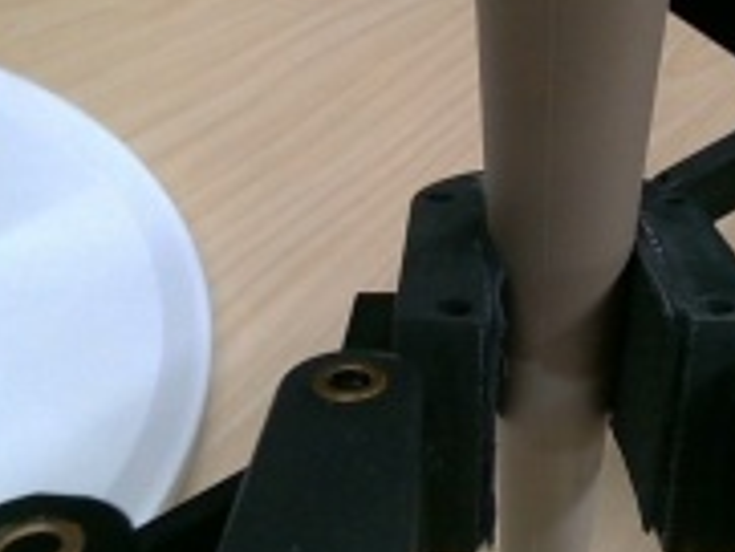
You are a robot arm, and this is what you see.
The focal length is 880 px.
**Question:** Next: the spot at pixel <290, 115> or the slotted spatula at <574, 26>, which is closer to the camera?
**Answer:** slotted spatula at <574, 26>

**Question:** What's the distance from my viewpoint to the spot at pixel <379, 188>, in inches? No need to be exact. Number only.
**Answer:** 13

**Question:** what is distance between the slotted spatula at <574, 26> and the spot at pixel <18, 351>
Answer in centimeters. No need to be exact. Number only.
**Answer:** 20

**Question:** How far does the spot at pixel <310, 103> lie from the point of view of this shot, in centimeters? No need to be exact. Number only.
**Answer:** 34

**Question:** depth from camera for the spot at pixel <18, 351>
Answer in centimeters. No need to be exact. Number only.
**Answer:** 24

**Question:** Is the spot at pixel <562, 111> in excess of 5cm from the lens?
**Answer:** yes

